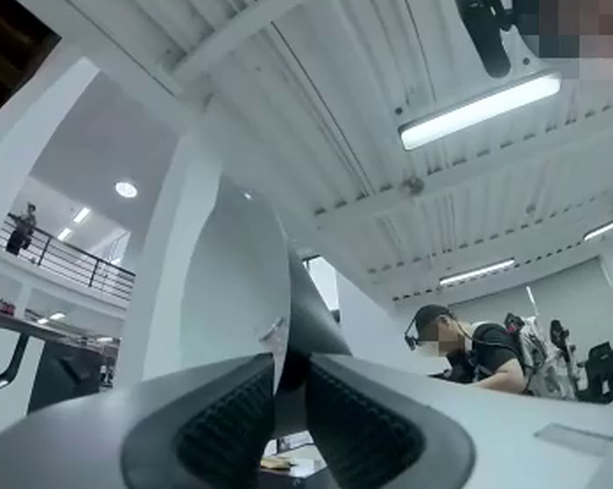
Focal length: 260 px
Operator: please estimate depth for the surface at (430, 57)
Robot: That's 4.6 feet.
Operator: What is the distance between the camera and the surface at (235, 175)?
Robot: Around 5.8 feet.
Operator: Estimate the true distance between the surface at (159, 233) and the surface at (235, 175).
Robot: My estimate is 2.7 feet.
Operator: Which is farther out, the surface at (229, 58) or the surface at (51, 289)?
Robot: The surface at (51, 289) is the farther one.
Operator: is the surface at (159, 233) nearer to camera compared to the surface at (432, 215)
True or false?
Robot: true
